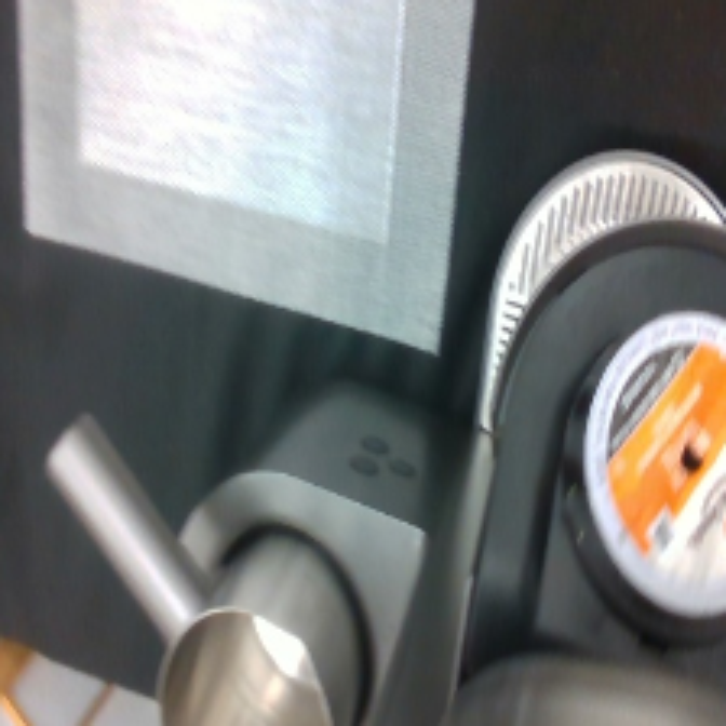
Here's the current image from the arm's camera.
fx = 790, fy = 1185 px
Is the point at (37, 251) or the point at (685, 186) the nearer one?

point at (685, 186)

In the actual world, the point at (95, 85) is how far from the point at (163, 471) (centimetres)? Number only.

18.9

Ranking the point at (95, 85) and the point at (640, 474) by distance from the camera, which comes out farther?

point at (95, 85)

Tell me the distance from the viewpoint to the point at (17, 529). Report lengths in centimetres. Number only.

64.5

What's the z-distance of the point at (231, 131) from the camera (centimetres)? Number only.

53.0

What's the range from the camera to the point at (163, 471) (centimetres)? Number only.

59.5

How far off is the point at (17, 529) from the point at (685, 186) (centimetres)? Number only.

52.3

